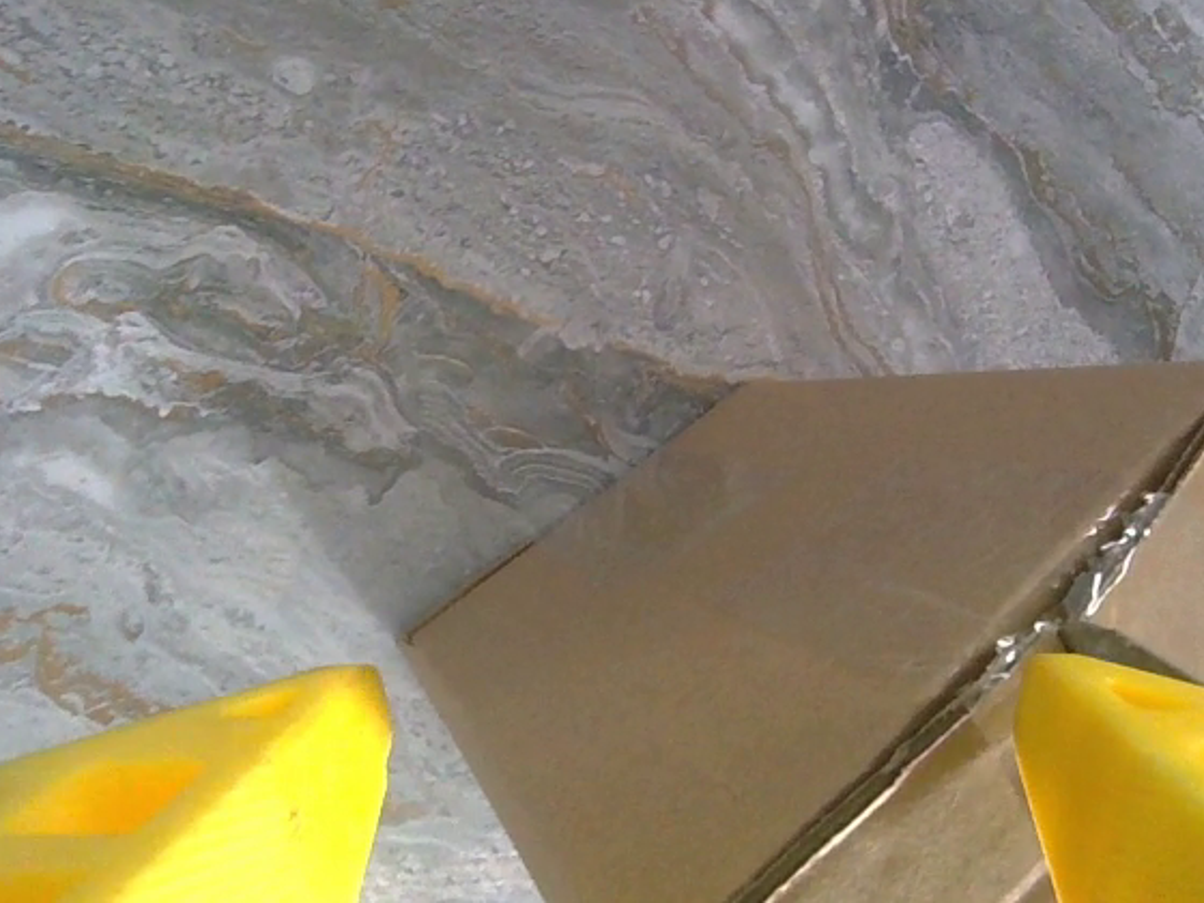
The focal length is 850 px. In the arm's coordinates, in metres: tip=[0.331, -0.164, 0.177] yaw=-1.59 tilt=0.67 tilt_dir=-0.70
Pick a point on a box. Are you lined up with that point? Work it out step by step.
Box: pixel (734, 689)
Where the gripper would land if lowered vertically: (442, 540)
Gap right in the image ≈ 0.020 m
Gap up in the image ≈ -0.009 m
Image right, in the arm's axes = (cos(yaw), sin(yaw)) = (cos(-1.59), sin(-1.59)) = (-0.019, -1.000)
Image up, in the arm's axes = (-sin(yaw), cos(yaw)) = (1.000, -0.019)
Move = gap right * image right + gap up * image up = 0.020 * (-0.019, -1.000) + (-0.009) * (1.000, -0.019) = (-0.009, -0.020) m
New position = tip + move = (0.331, -0.164) + (-0.009, -0.020) = (0.322, -0.184) m
Distance to move = sqrt((-0.009)^2 + (-0.020)^2) = 0.022 m
Lined up (within 0.02 m)? 0.022 >= 0.02, so no
